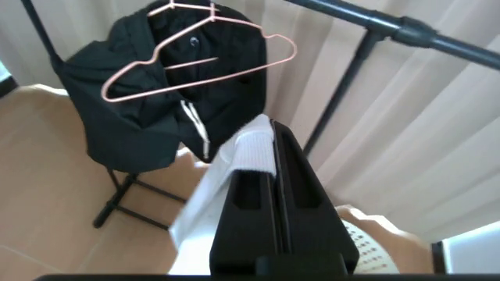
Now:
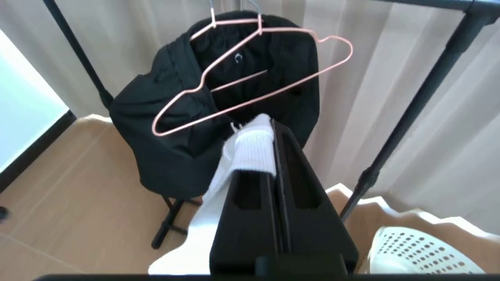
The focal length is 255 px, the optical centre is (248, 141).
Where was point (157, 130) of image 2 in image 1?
[107, 96]
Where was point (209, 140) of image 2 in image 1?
[160, 115]
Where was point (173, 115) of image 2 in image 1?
[125, 85]
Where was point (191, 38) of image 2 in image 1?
[149, 14]
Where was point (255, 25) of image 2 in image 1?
[209, 12]
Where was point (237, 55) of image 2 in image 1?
[193, 38]
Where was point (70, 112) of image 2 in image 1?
[12, 78]
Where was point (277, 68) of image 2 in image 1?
[229, 56]
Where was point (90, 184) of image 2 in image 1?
[28, 157]
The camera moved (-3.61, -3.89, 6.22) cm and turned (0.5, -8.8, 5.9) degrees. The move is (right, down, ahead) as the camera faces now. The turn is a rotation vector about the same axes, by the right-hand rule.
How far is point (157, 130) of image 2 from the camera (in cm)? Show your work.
In image 1: (107, 96)
Lens distortion: small
With the camera's turn undone = (107, 96) rotated by (-0.5, 8.8, -5.9) degrees = (151, 113)
Disparity in y = 113 - 130 = -17 px
Pixels from centre = 113 - 141 = -28 px
Depth = (focal length * move down - pixels from centre * move ahead) / disparity = (255 * (-3.89) - (-28) * 6.22) / (-17) = (-991.95 - (-174.16)) / (-17) = -817.79 / (-17) = 48.1 cm
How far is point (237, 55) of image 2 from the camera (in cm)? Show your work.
In image 1: (193, 38)
Lens distortion: small
With the camera's turn undone = (193, 38) rotated by (-0.5, 8.8, -5.9) degrees = (223, 47)
Disparity in x = 223 - 237 = -14 px
Pixels from centre = 223 - 248 = -25 px
Depth = (focal length * move right - pixels from centre * move ahead) / disparity = (255 * (-3.61) - (-25) * 6.22) / (-14) = (-920.55 - (-155.5)) / (-14) = -765.05 / (-14) = 54.6 cm
